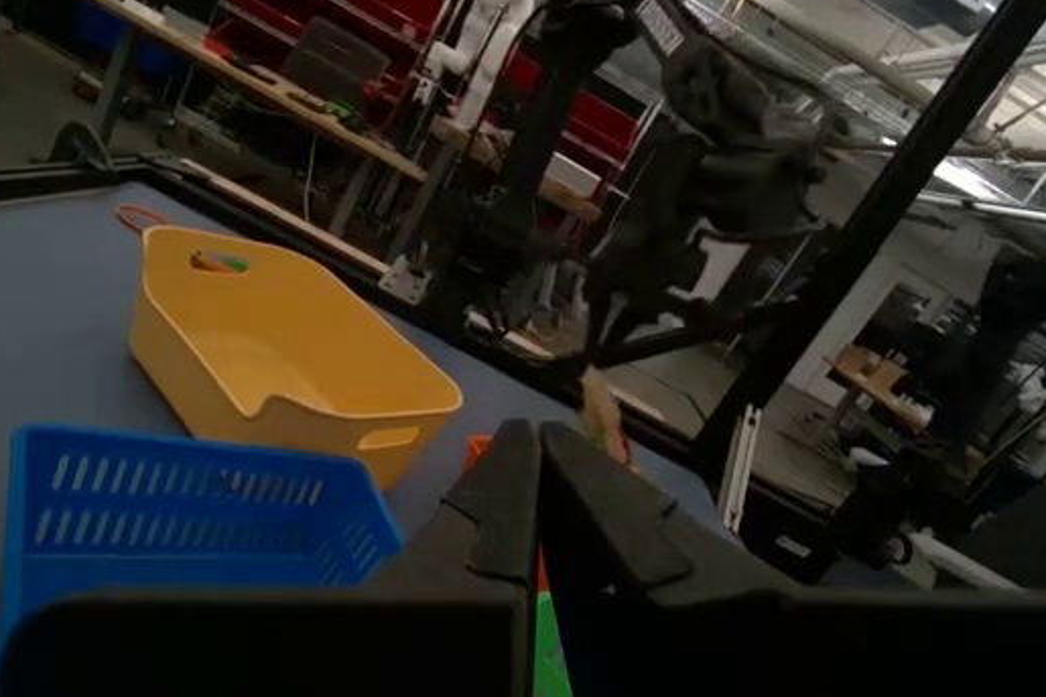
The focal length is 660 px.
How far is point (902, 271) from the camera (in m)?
4.334
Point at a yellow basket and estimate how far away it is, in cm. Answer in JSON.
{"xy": [281, 366], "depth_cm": 50.5}
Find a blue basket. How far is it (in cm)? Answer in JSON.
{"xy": [145, 511], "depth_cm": 29.1}
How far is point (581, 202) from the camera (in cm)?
264.6
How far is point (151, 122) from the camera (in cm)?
357.4
